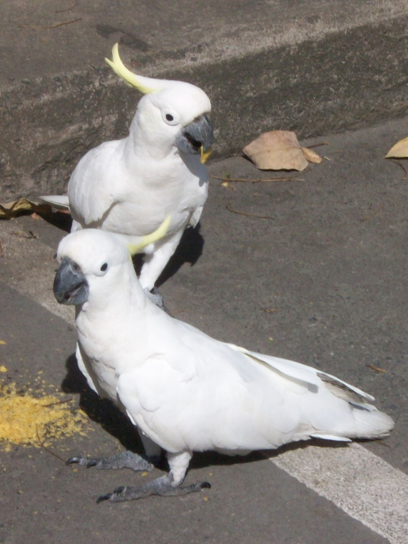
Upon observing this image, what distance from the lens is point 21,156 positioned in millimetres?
3627

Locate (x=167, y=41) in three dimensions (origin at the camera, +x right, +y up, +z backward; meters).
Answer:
(-0.22, 1.39, -4.04)

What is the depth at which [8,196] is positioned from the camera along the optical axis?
12.1 feet

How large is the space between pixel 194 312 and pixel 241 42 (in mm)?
1816

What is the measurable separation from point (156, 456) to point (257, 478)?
39cm

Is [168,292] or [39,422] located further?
[168,292]

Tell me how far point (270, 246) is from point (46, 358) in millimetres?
1454

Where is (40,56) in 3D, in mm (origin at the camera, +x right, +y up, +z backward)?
(-923, 1213, -3764)

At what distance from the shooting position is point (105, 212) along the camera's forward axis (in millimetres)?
3102

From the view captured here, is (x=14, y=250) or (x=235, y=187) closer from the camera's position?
(x=14, y=250)

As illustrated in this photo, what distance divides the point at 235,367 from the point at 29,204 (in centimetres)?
180

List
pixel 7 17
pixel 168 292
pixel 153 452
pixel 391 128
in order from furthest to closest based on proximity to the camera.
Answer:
pixel 391 128, pixel 7 17, pixel 168 292, pixel 153 452

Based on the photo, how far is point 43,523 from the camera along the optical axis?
7.25ft

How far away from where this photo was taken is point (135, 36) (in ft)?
13.3

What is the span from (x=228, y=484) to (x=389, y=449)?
654 millimetres

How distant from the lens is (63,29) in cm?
404

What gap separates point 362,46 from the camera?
14.8ft

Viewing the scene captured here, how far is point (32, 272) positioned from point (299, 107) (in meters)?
2.17

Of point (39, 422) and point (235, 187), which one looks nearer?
point (39, 422)

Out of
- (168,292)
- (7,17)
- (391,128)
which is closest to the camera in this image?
(168,292)

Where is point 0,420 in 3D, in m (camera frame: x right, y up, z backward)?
(-0.78, -0.57, -2.55)

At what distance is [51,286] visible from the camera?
3.31 meters

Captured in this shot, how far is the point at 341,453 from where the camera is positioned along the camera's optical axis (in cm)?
259
